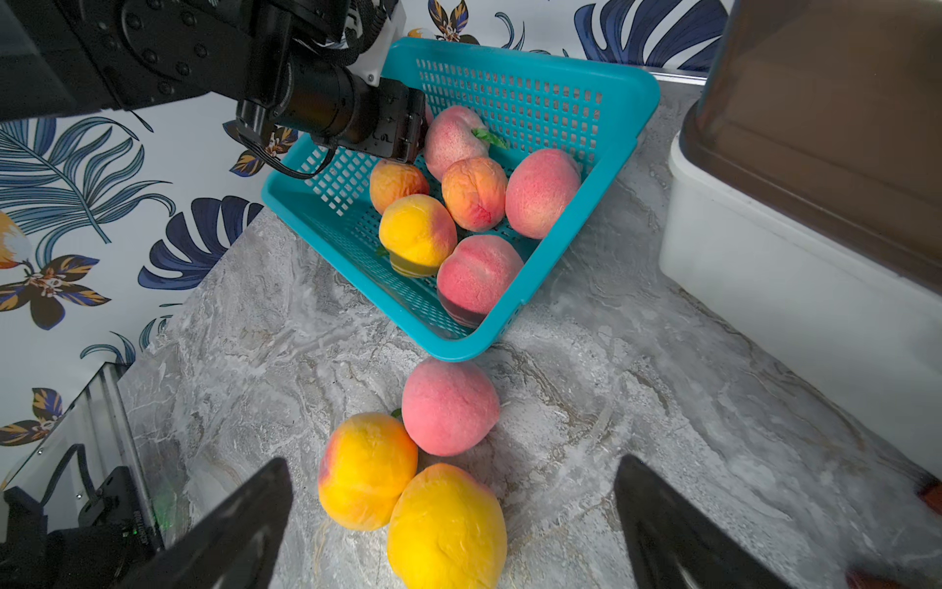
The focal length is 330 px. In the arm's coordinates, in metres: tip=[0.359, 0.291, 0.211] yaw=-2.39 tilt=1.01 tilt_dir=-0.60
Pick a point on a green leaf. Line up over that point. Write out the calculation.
Green leaf: pixel (482, 133)
Where the gripper would land: (539, 484)
Gap right in the picture ≈ -0.020 m
Gap up in the picture ≈ 0.317 m
Picture right, in the arm's axes = (cos(yaw), sin(yaw)) = (cos(-2.39), sin(-2.39)) = (-0.731, -0.683)
Picture up, in the arm's axes = (-sin(yaw), cos(yaw)) = (0.683, -0.731)
Move = gap right · picture right + gap up · picture up = -0.020 · (-0.731, -0.683) + 0.317 · (0.683, -0.731) = (0.231, -0.218) m
New position = tip + move = (0.359, 0.291) + (0.231, -0.218) = (0.590, 0.073) m
Length of the move = √(0.231² + (-0.218)²) = 0.318 m
Lined up before the move (within 0.02 m)? 0.318 ≥ 0.02, so no
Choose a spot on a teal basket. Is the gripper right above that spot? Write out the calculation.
Teal basket: pixel (580, 107)
Where the gripper would land: (539, 484)
Gap right in the picture ≈ 0.079 m
Gap up in the picture ≈ 0.282 m
Picture right, in the arm's axes = (cos(yaw), sin(yaw)) = (cos(-2.39), sin(-2.39)) = (-0.731, -0.683)
Picture up, in the arm's axes = (-sin(yaw), cos(yaw)) = (0.683, -0.731)
Move = gap right · picture right + gap up · picture up = 0.079 · (-0.731, -0.683) + 0.282 · (0.683, -0.731) = (0.135, -0.260) m
New position = tip + move = (0.359, 0.291) + (0.135, -0.260) = (0.494, 0.031) m
Length of the move = √(0.135² + (-0.260)²) = 0.293 m
Lined up (within 0.02 m)? 0.293 ≥ 0.02, so no
